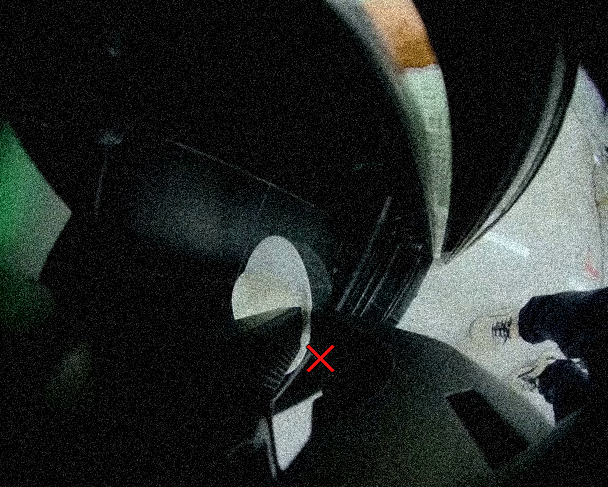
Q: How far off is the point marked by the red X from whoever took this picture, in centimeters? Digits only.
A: 8.3
